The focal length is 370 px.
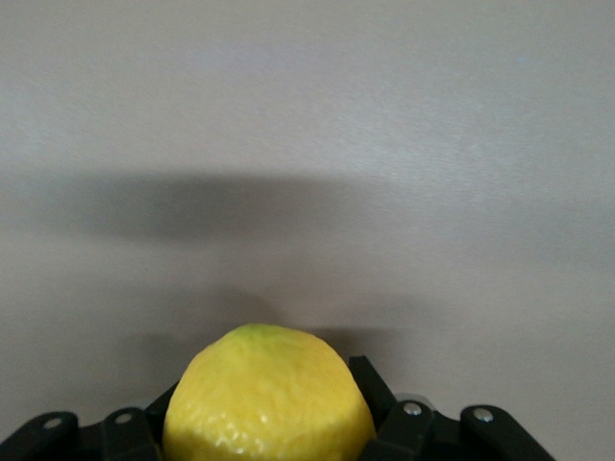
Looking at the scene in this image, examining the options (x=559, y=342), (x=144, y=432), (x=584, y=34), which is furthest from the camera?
(x=559, y=342)

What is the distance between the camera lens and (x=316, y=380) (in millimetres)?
112

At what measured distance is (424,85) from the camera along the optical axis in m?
0.157

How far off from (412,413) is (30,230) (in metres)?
0.177

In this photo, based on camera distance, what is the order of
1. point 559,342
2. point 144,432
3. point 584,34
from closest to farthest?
point 144,432
point 584,34
point 559,342

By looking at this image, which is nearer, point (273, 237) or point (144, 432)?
point (144, 432)

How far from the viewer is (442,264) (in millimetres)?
168

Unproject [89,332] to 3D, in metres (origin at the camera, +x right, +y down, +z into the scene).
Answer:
(-0.105, 0.048, 0.175)

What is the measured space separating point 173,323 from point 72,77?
0.383ft

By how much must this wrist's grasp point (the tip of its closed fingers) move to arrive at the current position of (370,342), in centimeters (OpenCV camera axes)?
(3.9, -0.8, 1.1)

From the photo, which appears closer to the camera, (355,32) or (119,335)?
(355,32)

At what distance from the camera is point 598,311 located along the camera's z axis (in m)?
0.170

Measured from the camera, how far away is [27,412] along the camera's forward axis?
18.1 cm

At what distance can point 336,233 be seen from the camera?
0.167 m

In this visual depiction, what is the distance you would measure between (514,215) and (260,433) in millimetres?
138

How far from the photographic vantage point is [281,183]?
6.45 inches

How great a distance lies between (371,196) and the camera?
164 mm

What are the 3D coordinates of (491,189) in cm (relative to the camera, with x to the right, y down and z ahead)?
(8.0, -1.9, 16.3)

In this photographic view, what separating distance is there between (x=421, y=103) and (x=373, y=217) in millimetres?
53

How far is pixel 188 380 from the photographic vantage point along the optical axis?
0.114 metres

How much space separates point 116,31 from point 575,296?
23.4cm

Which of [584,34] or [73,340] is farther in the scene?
[73,340]

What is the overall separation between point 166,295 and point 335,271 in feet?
0.260

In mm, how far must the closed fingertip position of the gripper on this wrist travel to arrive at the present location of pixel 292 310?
25

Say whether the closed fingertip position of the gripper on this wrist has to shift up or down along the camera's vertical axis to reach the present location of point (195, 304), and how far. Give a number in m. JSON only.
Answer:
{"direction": "up", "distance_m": 0.026}

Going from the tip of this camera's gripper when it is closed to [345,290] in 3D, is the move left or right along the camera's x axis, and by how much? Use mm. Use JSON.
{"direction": "right", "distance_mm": 27}

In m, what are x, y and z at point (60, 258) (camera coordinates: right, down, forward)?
(-0.115, 0.012, 0.170)
